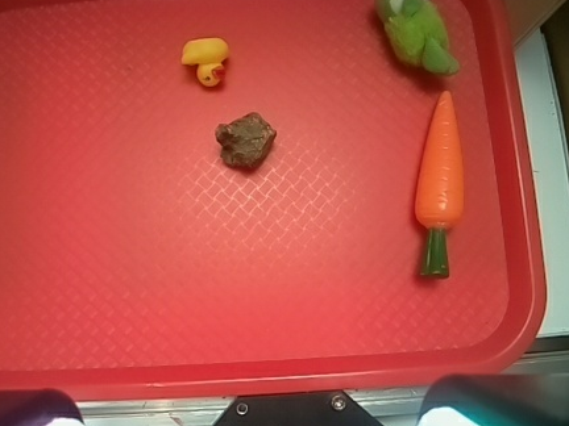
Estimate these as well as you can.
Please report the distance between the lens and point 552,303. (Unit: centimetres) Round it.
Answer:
33 cm
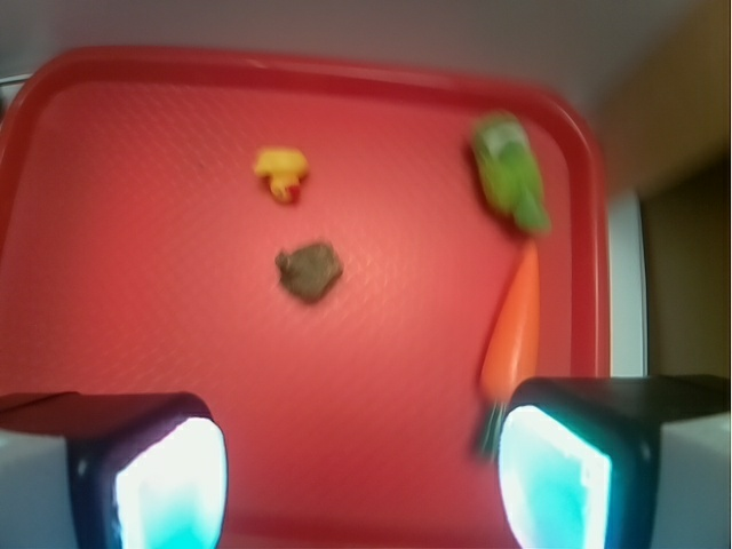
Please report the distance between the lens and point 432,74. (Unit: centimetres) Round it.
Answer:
27 cm
